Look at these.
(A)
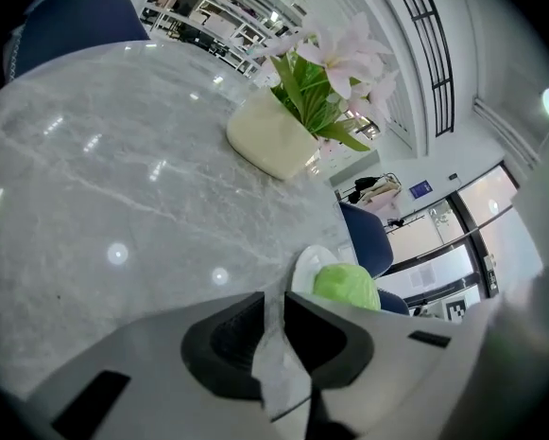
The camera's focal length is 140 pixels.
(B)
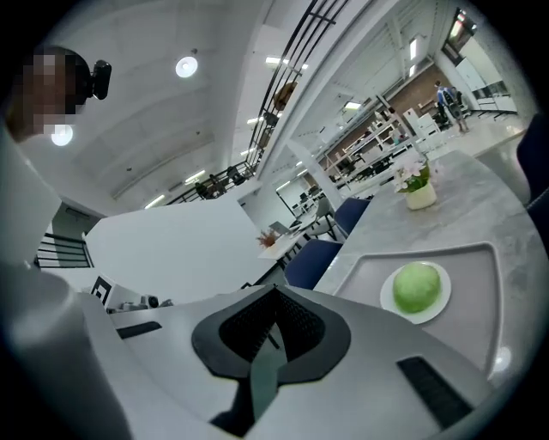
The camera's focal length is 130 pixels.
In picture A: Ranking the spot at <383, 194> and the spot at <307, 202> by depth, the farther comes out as the spot at <383, 194>.
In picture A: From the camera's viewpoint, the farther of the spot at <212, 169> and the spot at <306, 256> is the spot at <306, 256>.
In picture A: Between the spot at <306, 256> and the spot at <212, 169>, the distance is 12.1 centimetres.
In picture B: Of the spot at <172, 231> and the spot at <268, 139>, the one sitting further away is the spot at <268, 139>.
